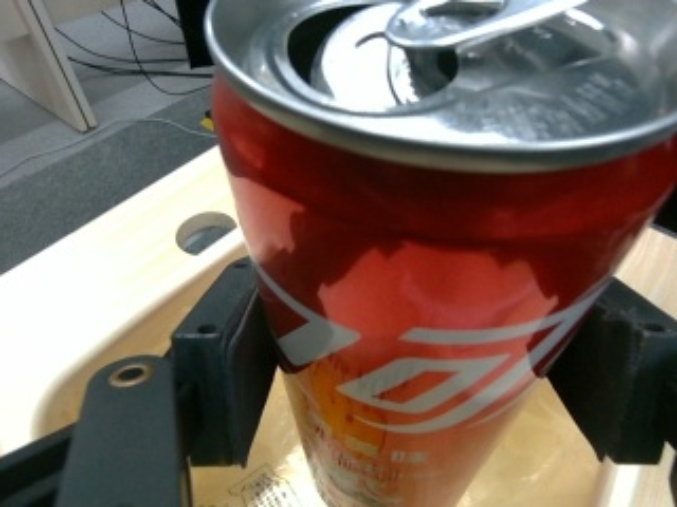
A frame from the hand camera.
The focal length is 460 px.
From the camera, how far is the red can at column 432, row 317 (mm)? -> 56 mm
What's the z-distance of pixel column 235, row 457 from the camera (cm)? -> 7.8 cm
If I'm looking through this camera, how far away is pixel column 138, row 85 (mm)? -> 1769 mm
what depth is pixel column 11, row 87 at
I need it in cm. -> 176.0 cm
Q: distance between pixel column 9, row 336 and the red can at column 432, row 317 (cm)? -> 35.9 cm
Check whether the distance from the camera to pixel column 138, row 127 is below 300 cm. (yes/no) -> yes
